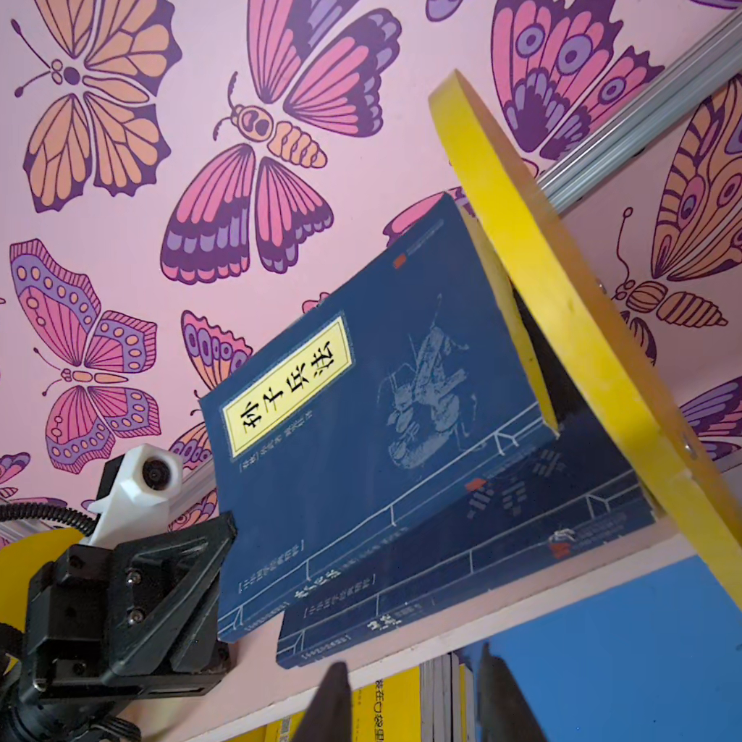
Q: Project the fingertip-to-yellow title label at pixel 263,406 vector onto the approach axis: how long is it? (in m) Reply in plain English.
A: Counting only the direction the gripper points, the yellow title label at pixel 263,406 is ahead of the jaw tips by 0.176 m.
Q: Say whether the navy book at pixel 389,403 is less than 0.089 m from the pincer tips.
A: nope
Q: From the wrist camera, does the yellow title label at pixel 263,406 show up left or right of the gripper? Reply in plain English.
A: To line up with the yellow title label at pixel 263,406, the gripper must shift left.
